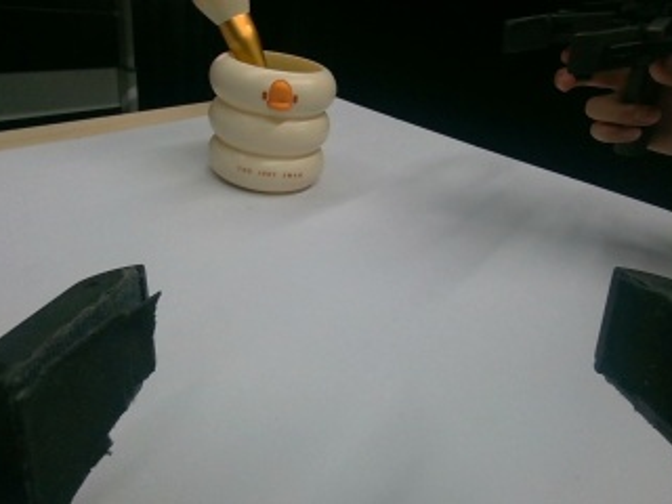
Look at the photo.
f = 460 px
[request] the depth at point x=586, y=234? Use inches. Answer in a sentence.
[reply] The photo places point x=586, y=234 at a depth of 17.3 inches.
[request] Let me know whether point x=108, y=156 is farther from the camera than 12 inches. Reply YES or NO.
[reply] YES.
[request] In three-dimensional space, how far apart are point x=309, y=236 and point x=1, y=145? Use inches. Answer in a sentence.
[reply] A straight line from point x=309, y=236 to point x=1, y=145 would be 12.4 inches long.
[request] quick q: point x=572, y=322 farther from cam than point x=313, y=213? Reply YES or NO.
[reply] NO.
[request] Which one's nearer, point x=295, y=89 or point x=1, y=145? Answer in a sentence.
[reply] For point x=295, y=89 versus point x=1, y=145, closer to the camera is point x=295, y=89.
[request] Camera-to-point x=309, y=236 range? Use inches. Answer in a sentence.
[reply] The photo places point x=309, y=236 at a depth of 13.6 inches.
